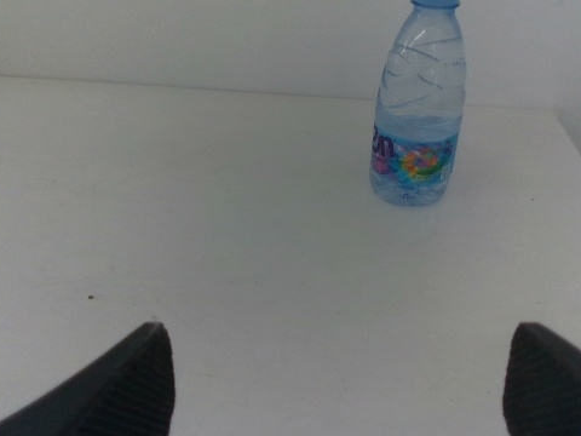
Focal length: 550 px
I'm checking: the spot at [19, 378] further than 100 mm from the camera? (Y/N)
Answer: Y.
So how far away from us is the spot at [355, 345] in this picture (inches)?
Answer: 13 in.
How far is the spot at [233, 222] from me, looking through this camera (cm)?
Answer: 42 cm.
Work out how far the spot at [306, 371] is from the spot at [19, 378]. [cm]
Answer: 16 cm.
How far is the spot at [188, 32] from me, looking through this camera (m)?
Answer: 0.60 m.
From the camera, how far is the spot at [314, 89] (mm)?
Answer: 620 mm.
